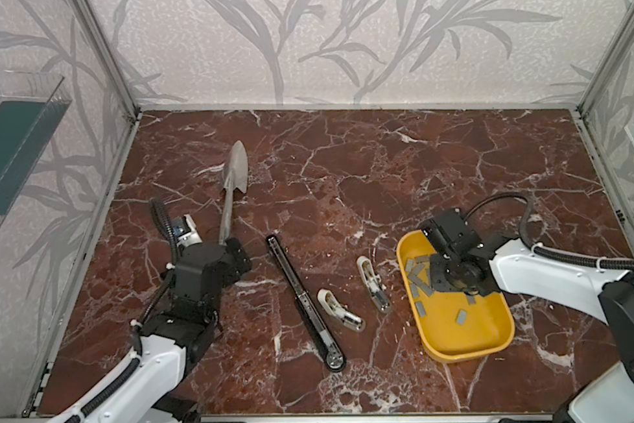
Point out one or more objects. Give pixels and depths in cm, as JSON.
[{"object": "grey toy trowel", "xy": [237, 176], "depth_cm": 107.4}]
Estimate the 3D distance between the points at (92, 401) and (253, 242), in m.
0.520
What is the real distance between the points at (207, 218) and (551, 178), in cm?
78.3
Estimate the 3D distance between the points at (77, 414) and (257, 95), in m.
0.880
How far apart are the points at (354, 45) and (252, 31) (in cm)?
24.2
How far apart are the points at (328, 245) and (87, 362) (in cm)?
48.1
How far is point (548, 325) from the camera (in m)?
0.890
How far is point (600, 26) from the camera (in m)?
1.102
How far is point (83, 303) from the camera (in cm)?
91.0
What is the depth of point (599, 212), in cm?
104.9
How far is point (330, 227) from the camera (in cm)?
101.6
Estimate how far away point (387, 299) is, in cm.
90.8
